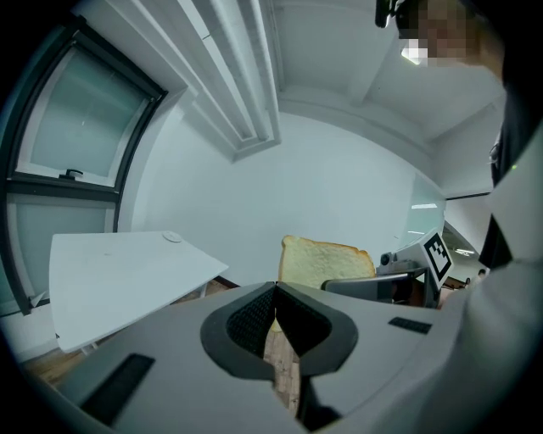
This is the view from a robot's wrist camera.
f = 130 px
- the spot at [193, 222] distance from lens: 1.26 m
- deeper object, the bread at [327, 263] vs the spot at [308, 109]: the spot at [308, 109]
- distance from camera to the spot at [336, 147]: 1.34 m
